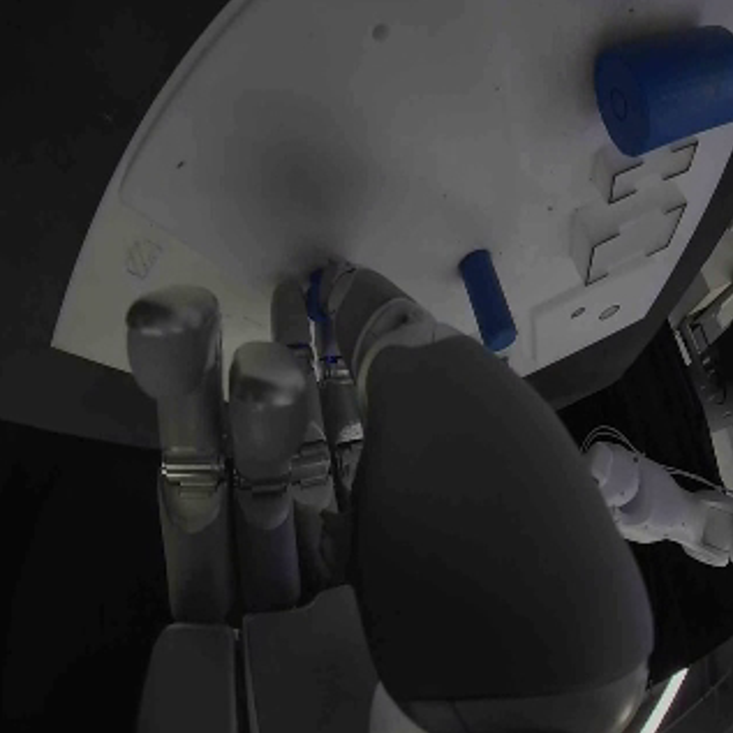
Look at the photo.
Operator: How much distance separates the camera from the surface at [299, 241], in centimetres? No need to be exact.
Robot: 11 centimetres
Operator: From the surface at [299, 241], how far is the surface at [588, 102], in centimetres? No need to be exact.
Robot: 12 centimetres
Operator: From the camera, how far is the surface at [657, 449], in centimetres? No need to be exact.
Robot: 101 centimetres
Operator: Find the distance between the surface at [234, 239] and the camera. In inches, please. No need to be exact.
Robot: 4 inches
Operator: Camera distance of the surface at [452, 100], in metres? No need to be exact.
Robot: 0.08 metres
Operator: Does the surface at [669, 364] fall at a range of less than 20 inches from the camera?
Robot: no
